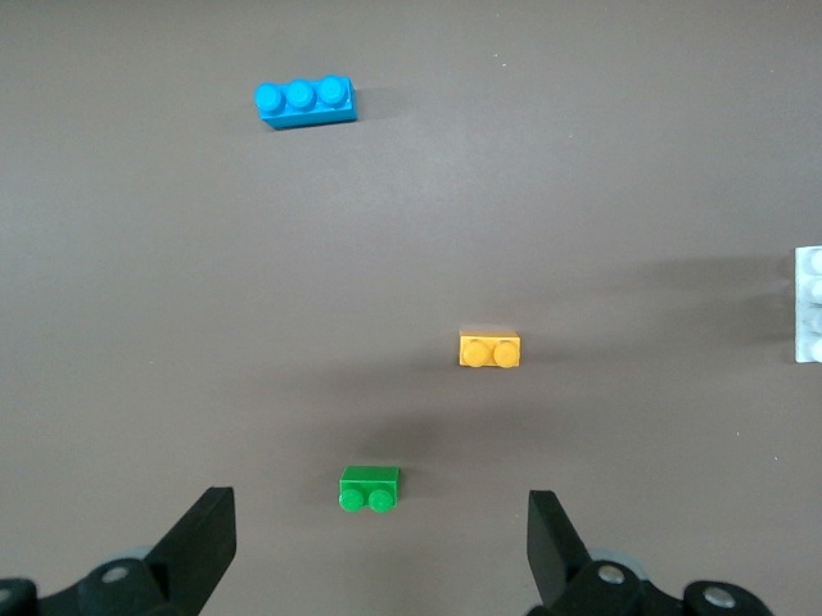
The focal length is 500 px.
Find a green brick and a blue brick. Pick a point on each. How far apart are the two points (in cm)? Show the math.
Green brick: at (373, 487), depth ≈ 54.4 cm
Blue brick: at (298, 103), depth ≈ 48.1 cm
Difference in the image plane ≈ 40.0 cm
Depth difference = 54.4 - 48.1 = 6.3 cm
Distance = √(difference in the image plane² + depth difference²) = √(40.0² + 6.3²) = 40.5 cm
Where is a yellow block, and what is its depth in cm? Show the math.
Pixel: (480, 347)
Edges: (460, 349), (519, 349)
Span in the image = 519 - 460 = 59 px
Real span ≈ 6.0 cm
Distance from the camera = focal length · real span / span in the image = 500 · 6.0 / 59 = 50.8 cm
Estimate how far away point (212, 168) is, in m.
0.540
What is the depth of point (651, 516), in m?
0.579
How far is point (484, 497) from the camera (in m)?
0.583
